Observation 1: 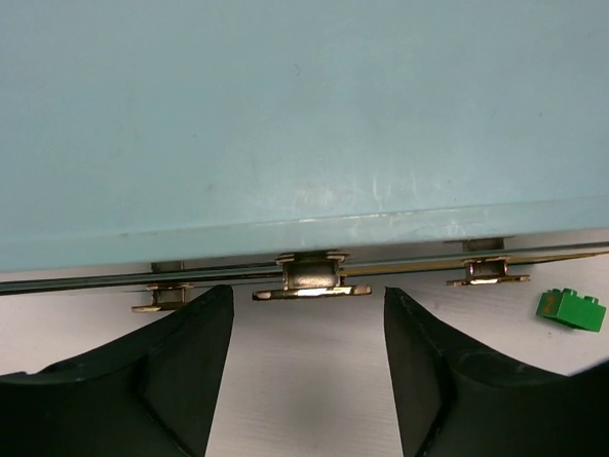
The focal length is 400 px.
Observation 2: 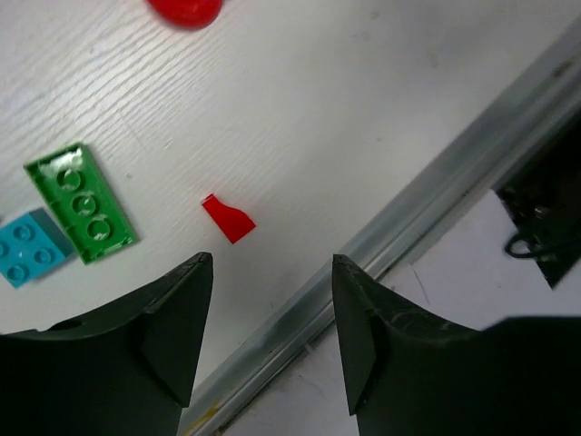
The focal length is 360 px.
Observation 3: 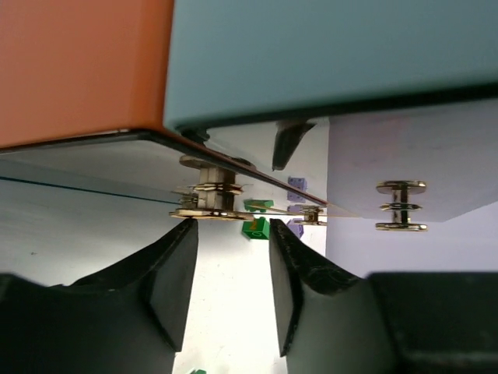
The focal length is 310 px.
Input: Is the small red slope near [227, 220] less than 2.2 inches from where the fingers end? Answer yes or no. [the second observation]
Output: no
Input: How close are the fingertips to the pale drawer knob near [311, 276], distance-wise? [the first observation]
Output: 0.8 inches
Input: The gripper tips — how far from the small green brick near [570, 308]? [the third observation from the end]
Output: 9.1 inches
